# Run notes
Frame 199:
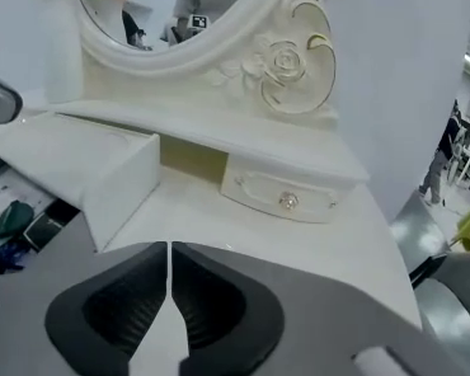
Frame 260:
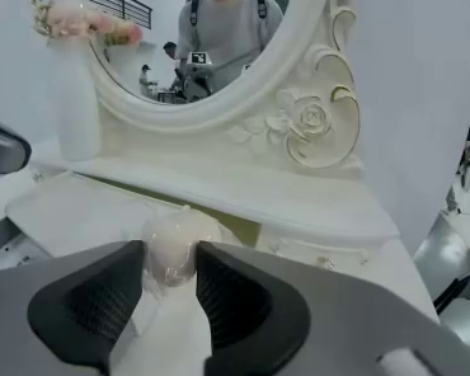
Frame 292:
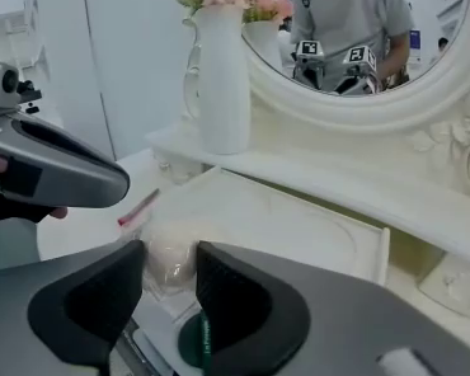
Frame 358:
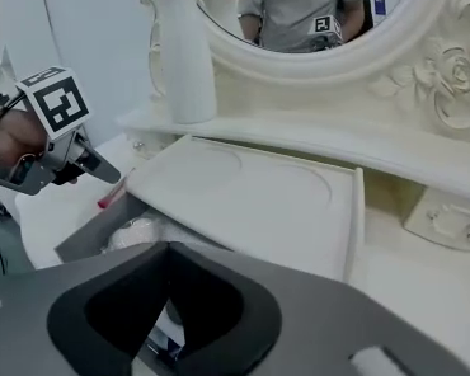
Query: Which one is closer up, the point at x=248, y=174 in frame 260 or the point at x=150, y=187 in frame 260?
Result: the point at x=150, y=187 in frame 260
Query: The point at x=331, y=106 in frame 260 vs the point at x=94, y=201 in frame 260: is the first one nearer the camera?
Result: nope
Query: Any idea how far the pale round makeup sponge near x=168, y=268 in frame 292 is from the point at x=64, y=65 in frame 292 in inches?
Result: around 41.2 in
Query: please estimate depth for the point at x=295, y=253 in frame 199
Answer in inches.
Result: around 9.6 in
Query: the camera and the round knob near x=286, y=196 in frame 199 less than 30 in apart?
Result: yep
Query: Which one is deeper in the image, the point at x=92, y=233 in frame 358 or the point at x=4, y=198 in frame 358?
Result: the point at x=4, y=198 in frame 358
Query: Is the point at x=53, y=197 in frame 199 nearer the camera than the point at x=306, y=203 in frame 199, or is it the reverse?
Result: the point at x=53, y=197 in frame 199
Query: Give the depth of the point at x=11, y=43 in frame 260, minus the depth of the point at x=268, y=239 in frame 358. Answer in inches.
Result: 2.9 in
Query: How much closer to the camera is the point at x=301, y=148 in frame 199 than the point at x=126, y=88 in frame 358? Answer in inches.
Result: 8.6 in
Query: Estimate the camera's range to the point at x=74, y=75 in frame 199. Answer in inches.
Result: around 9.4 in
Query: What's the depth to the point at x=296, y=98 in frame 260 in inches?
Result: around 11.2 in
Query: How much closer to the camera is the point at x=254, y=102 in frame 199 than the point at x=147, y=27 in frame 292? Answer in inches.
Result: 3.3 in
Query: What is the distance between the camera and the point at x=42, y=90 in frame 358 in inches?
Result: around 4.5 in
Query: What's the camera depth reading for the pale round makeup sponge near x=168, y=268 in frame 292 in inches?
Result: around 4.2 in
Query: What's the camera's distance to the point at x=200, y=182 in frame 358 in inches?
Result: around 8.7 in
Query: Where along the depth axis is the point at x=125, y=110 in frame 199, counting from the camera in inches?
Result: around 10.3 in
